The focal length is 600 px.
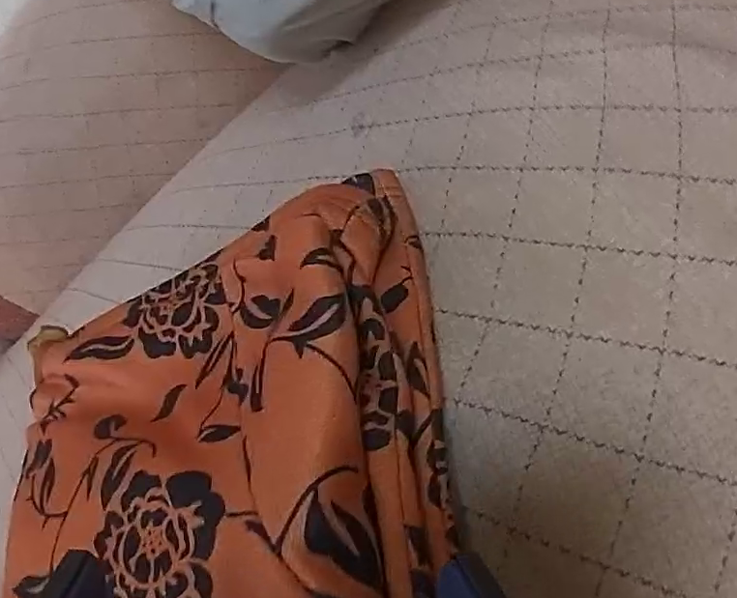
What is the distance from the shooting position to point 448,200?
0.258m

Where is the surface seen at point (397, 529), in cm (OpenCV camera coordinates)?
(0.9, 6.4, 15.7)

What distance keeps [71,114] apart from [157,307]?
12.25 inches

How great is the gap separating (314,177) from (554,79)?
0.146 meters

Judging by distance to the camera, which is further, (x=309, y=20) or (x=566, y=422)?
(x=309, y=20)

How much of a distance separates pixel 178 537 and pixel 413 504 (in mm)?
78

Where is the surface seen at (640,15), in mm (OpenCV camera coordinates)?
(131, -135, 236)

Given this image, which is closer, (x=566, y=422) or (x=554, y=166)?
(x=566, y=422)

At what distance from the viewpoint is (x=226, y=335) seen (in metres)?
0.231

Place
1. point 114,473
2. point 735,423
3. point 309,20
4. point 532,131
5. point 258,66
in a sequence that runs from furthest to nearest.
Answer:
point 258,66 > point 309,20 > point 532,131 > point 114,473 > point 735,423

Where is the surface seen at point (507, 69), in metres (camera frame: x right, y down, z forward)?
(0.071, -0.114, 0.274)

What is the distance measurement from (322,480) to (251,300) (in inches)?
3.81

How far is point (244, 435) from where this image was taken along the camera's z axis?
0.590 ft

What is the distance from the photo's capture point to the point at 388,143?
305 millimetres

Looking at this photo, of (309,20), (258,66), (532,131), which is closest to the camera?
(532,131)

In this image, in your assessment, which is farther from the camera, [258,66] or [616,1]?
[258,66]

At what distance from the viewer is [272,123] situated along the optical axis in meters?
0.408

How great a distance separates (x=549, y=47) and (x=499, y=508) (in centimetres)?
21.2

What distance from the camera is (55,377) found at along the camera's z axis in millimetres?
294

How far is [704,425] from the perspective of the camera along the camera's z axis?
0.151 m

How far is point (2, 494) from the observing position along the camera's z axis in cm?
41.3

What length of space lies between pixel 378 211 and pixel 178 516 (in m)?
0.144

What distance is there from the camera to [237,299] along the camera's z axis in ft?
0.773
